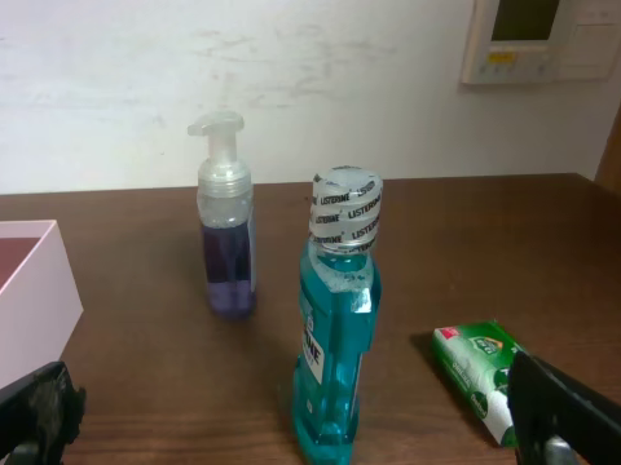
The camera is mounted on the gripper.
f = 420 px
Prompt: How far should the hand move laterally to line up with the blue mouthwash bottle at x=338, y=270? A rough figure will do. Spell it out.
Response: right by twenty-nine millimetres

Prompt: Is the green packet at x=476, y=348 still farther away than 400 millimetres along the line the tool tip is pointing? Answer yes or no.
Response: no

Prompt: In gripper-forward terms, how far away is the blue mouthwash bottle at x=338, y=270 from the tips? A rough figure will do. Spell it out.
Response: ninety-four millimetres

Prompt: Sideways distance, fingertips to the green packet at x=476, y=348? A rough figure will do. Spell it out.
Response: right by one hundred forty-two millimetres

